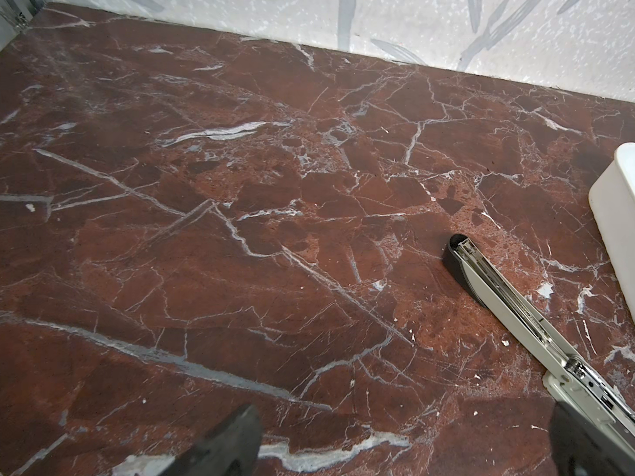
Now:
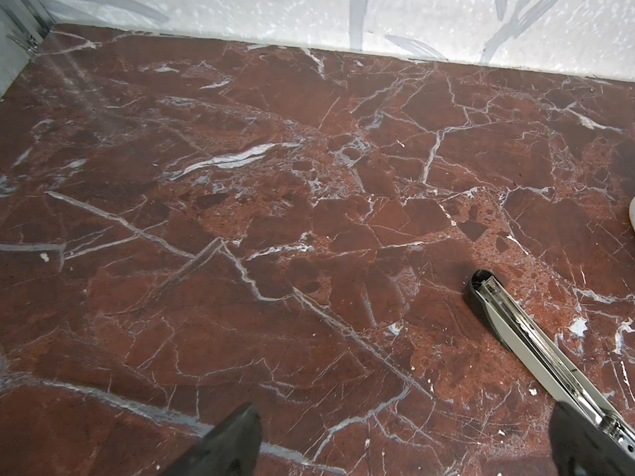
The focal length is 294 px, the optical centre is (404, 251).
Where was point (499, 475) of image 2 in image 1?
[475, 413]
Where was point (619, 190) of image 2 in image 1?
[579, 180]
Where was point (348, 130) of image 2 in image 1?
[335, 116]
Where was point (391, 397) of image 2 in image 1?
[375, 344]
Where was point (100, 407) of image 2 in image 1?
[85, 345]
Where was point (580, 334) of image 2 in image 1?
[547, 296]
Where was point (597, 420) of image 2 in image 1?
[562, 363]
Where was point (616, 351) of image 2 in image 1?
[579, 311]
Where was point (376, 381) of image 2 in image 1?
[361, 329]
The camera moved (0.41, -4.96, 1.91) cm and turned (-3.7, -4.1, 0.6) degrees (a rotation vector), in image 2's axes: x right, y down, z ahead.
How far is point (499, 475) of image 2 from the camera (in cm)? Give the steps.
Match in image 1: (475, 413)
Lens distortion: small, but non-square pixels can throw off triangulation
Depth ≈ 21.4 cm
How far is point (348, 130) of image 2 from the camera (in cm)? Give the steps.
Match in image 1: (335, 116)
Lens distortion: small, but non-square pixels can throw off triangulation
Depth ≈ 34.2 cm
